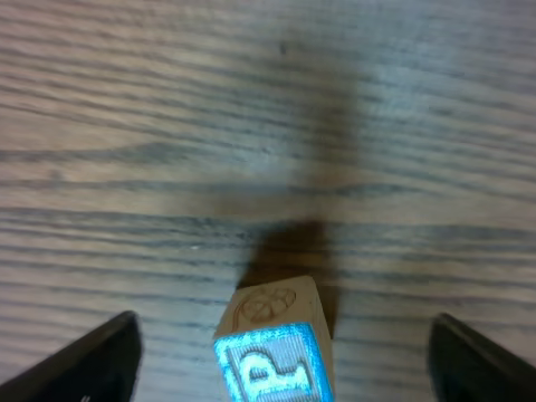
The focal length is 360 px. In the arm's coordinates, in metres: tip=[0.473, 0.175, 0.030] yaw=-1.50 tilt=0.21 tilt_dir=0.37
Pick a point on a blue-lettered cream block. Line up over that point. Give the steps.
Blue-lettered cream block: pixel (271, 336)
Spot straight below the gripper: (282, 324)
Error right in the image ≈ -0.002 m
Error up in the image ≈ -0.002 m
Image right, in the arm's axes = (cos(yaw), sin(yaw)) = (cos(-1.50), sin(-1.50)) = (0.071, -0.997)
Image up, in the arm's axes = (-sin(yaw), cos(yaw)) = (0.997, 0.071)
Move = error right * image right + error up * image up = -0.002 * (0.071, -0.997) + (-0.002) * (0.997, 0.071) = (-0.002, 0.002) m
Goal = tip + move = (0.473, 0.175) + (-0.002, 0.002) = (0.471, 0.177) m
Distance to move = sqrt((-0.002)^2 + 0.002^2) = 0.003 m
Lined up to begin with (within 0.02 m)? 0.003 < 0.02, so yes
